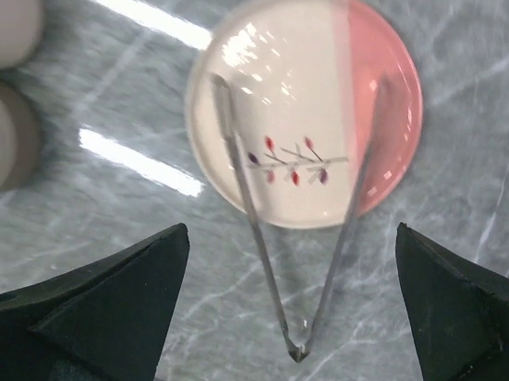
What lateral offset do the fingertips have to make up to be aligned with the taupe round lid near (19, 126)? No need to be exact.
Answer: left 0.25 m
Is the taupe round lid near (19, 126) beyond where the jaws end up after a 0.08 m advance along their pointing direction?
Answer: yes
What's the z-distance of the pale pink plate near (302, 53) from the camera? No need to be exact.
Answer: about 0.32 m
